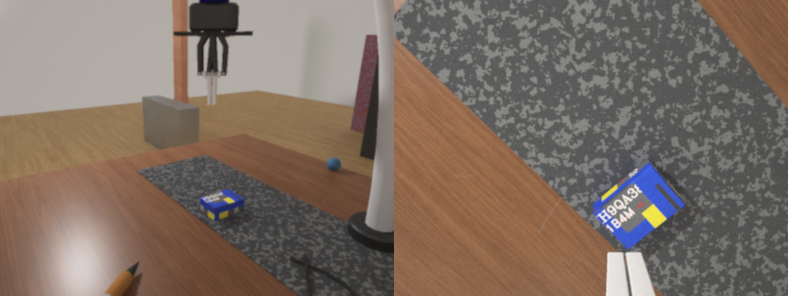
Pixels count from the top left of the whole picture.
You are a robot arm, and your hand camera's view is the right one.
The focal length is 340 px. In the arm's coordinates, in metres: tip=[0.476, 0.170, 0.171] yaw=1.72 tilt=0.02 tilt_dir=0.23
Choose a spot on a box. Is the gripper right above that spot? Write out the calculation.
Box: at (637, 205)
Where the gripper would land: (608, 154)
Gap right in the picture ≈ 0.025 m
Gap up in the picture ≈ -0.039 m
Picture right, in the arm's axes = (cos(yaw), sin(yaw)) = (cos(1.72), sin(1.72)) = (-0.149, 0.989)
Picture up, in the arm's axes = (-sin(yaw), cos(yaw)) = (-0.989, -0.149)
Move = gap right × picture right + gap up × picture up = 0.025 × (-0.149, 0.989) + (-0.039) × (-0.989, -0.149) = (0.035, 0.031) m
Goal = tip + move = (0.476, 0.170) + (0.035, 0.031) = (0.511, 0.201) m
Length of the move = √(0.035² + 0.031²) = 0.047 m
Lined up (within 0.02 m)? 0.047 ≥ 0.02, so no
